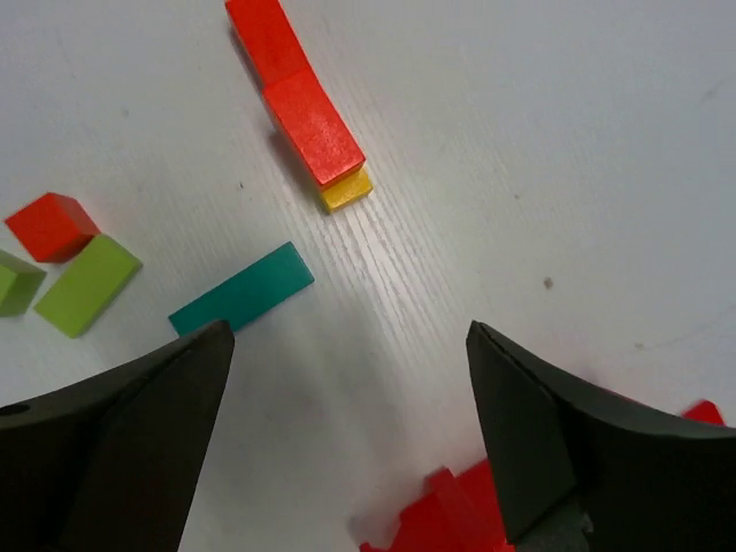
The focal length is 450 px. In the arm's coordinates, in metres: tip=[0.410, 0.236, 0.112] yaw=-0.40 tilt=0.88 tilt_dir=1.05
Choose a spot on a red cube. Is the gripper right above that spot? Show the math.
Red cube: at (54, 229)
Spot straight below the gripper: (330, 308)
Offset right in the picture ≈ -0.132 m
Offset up in the picture ≈ 0.038 m
Picture right, in the arm's axes = (cos(yaw), sin(yaw)) = (cos(-0.40), sin(-0.40)) = (0.921, -0.389)
Picture up, in the arm's axes = (-sin(yaw), cos(yaw)) = (0.389, 0.921)
Move = offset right * picture right + offset up * picture up = -0.132 * (0.921, -0.389) + 0.038 * (0.389, 0.921) = (-0.107, 0.086) m
New position = tip + move = (0.410, 0.236) + (-0.107, 0.086) = (0.303, 0.322) m
Length of the move = sqrt((-0.107)^2 + 0.086^2) = 0.137 m
Lined up (within 0.02 m)? 0.137 >= 0.02, so no
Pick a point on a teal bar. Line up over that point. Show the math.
Teal bar: at (261, 286)
Spot straight below the gripper: (330, 308)
Offset right in the picture ≈ -0.036 m
Offset up in the picture ≈ 0.012 m
Picture right, in the arm's axes = (cos(yaw), sin(yaw)) = (cos(-0.40), sin(-0.40)) = (0.921, -0.389)
Picture up, in the arm's axes = (-sin(yaw), cos(yaw)) = (0.389, 0.921)
Move = offset right * picture right + offset up * picture up = -0.036 * (0.921, -0.389) + 0.012 * (0.389, 0.921) = (-0.028, 0.025) m
New position = tip + move = (0.410, 0.236) + (-0.028, 0.025) = (0.382, 0.261) m
Length of the move = sqrt((-0.028)^2 + 0.025^2) = 0.038 m
Lined up before the move (within 0.02 m)? 0.038 >= 0.02, so no
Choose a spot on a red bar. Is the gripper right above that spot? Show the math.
Red bar: at (297, 100)
Spot straight below the gripper: (330, 308)
Offset right in the picture ≈ -0.019 m
Offset up in the picture ≈ 0.096 m
Picture right, in the arm's axes = (cos(yaw), sin(yaw)) = (cos(-0.40), sin(-0.40)) = (0.921, -0.389)
Picture up, in the arm's axes = (-sin(yaw), cos(yaw)) = (0.389, 0.921)
Move = offset right * picture right + offset up * picture up = -0.019 * (0.921, -0.389) + 0.096 * (0.389, 0.921) = (0.020, 0.096) m
New position = tip + move = (0.410, 0.236) + (0.020, 0.096) = (0.430, 0.332) m
Length of the move = sqrt(0.020^2 + 0.096^2) = 0.098 m
Lined up (within 0.02 m)? 0.098 >= 0.02, so no
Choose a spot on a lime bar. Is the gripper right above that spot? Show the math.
Lime bar: at (100, 270)
Spot straight below the gripper: (330, 308)
Offset right in the picture ≈ -0.117 m
Offset up in the picture ≈ 0.019 m
Picture right, in the arm's axes = (cos(yaw), sin(yaw)) = (cos(-0.40), sin(-0.40)) = (0.921, -0.389)
Picture up, in the arm's axes = (-sin(yaw), cos(yaw)) = (0.389, 0.921)
Move = offset right * picture right + offset up * picture up = -0.117 * (0.921, -0.389) + 0.019 * (0.389, 0.921) = (-0.100, 0.063) m
New position = tip + move = (0.410, 0.236) + (-0.100, 0.063) = (0.310, 0.299) m
Length of the move = sqrt((-0.100)^2 + 0.063^2) = 0.118 m
Lined up (within 0.02 m)? 0.118 >= 0.02, so no
